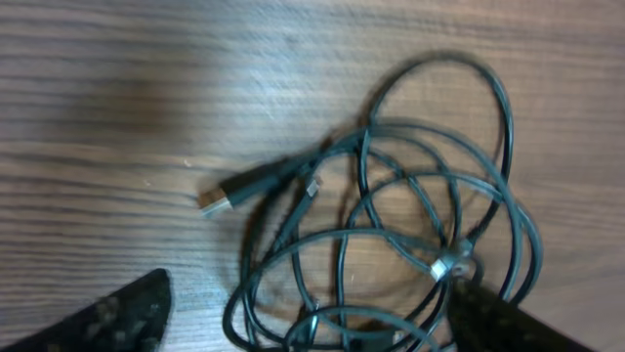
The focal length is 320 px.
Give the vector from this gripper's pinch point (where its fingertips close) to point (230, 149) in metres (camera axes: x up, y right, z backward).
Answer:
(0.047, -0.039, -0.058)

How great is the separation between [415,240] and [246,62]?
14.1 cm

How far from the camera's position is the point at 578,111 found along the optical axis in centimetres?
22.5

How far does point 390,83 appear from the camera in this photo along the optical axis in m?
0.17

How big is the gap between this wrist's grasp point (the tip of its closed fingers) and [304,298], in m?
0.09

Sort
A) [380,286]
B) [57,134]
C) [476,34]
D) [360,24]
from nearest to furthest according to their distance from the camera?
[57,134] → [360,24] → [476,34] → [380,286]

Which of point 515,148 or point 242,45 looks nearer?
point 242,45

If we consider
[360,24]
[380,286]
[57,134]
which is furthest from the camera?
[380,286]

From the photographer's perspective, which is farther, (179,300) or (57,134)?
(179,300)

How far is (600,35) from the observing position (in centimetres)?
21.4

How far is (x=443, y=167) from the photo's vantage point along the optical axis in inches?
7.80

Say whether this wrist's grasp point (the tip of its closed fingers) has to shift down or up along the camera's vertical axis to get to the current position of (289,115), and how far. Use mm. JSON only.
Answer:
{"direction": "up", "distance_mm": 64}

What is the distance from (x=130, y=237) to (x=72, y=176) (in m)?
0.04

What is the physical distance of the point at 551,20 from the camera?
197 millimetres

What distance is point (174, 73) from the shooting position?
138 millimetres

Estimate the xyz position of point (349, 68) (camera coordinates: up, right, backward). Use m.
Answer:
(0.055, 0.018, -0.163)

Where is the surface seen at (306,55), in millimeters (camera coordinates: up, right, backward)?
(59, -4, -154)

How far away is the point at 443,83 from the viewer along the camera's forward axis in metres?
0.18

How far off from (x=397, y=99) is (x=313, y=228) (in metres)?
0.09

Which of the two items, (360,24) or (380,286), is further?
(380,286)

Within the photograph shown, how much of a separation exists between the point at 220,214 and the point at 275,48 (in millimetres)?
85

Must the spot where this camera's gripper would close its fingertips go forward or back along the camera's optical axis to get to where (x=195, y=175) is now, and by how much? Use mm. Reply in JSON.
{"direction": "forward", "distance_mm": 56}

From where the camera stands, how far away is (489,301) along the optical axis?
0.07m

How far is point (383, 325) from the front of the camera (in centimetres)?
21.2

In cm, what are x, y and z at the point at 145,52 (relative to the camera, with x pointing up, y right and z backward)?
(5.2, -7.1, -13.3)

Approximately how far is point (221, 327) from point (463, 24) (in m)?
0.22

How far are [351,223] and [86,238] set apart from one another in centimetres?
13.0
